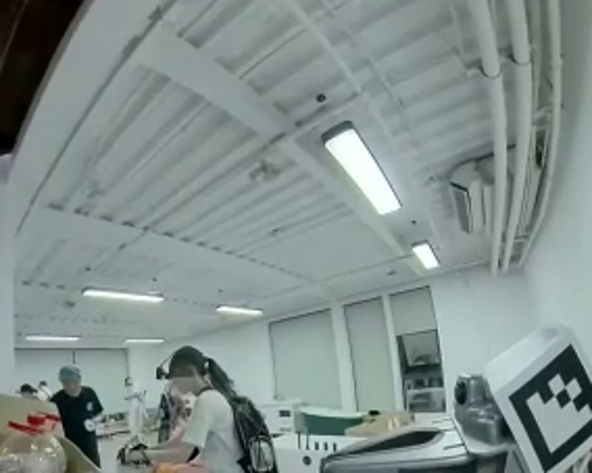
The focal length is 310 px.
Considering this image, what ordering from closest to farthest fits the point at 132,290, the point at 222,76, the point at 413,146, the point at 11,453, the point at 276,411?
the point at 11,453
the point at 222,76
the point at 413,146
the point at 132,290
the point at 276,411

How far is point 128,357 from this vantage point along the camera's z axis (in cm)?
502.3

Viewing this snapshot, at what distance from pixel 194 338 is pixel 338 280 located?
8.685 ft

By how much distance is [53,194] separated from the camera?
2.052 meters

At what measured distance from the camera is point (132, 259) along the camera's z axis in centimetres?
343.1

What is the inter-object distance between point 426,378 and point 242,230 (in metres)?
4.016

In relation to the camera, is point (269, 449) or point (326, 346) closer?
point (269, 449)

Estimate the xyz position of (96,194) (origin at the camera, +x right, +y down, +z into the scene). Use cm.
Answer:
(-150.7, -43.2, 226.0)

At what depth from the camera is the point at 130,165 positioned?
2129mm

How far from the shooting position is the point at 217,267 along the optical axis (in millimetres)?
4023

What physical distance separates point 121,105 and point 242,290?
374.1 cm

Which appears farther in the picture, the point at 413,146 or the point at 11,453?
the point at 413,146

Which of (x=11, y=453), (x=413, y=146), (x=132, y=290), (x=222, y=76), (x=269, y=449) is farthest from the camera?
(x=132, y=290)

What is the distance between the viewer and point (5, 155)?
1.415 meters

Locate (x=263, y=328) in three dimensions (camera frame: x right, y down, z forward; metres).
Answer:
(-0.488, 1.510, 5.277)

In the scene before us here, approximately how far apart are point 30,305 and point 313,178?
13.982 ft

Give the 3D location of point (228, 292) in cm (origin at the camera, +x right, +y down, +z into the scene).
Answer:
(-104.5, 86.9, 502.1)

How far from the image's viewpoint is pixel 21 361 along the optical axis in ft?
12.589

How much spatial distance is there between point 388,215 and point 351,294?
2.229 m

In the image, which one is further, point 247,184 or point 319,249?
point 319,249

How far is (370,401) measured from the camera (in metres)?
5.067

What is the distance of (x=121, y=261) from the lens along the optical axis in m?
3.390

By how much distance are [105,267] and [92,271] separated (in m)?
0.204
